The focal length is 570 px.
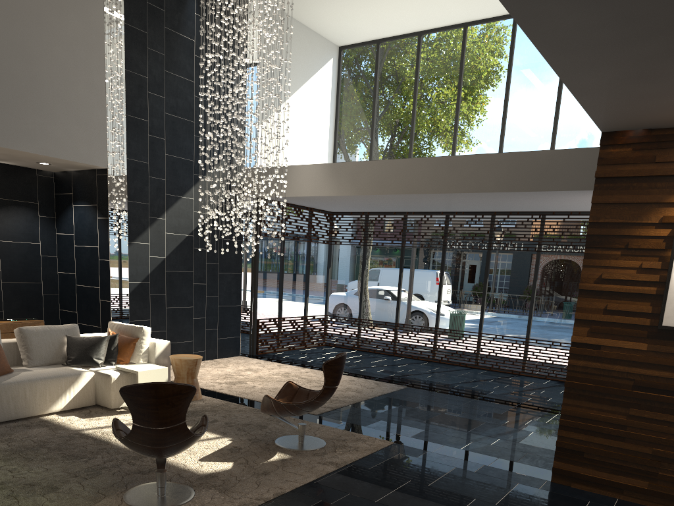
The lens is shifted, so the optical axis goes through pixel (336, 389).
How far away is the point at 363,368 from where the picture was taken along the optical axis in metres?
9.85

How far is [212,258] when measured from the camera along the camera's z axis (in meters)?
9.39

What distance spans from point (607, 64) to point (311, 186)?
6.81 metres

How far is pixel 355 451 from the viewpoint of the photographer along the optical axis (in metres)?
5.33

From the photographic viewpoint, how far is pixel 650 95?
3399 millimetres

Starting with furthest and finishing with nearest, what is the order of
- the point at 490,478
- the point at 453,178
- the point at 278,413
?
the point at 453,178
the point at 278,413
the point at 490,478

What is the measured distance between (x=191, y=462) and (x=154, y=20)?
6570 millimetres

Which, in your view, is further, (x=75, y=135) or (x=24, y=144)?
(x=75, y=135)

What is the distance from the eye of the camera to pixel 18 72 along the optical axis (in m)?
6.49

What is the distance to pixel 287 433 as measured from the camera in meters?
5.79

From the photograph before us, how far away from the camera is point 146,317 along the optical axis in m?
8.50

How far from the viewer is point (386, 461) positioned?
5138 mm

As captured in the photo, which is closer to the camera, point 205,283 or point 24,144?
point 24,144

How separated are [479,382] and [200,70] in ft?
20.1

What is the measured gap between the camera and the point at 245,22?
7.59 metres

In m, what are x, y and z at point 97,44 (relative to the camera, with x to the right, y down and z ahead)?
(-3.04, -4.37, 7.20)

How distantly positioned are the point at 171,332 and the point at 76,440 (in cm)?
401

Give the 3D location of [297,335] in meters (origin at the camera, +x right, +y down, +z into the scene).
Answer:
(-0.80, -1.12, 11.64)

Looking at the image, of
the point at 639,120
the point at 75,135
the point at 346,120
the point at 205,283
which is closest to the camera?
the point at 639,120

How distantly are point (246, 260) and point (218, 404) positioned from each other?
4.10 metres

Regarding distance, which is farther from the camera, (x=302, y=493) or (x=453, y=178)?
(x=453, y=178)

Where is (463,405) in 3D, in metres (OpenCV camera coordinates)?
(1.67, 0.21, 7.52)

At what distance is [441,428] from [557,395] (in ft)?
10.2
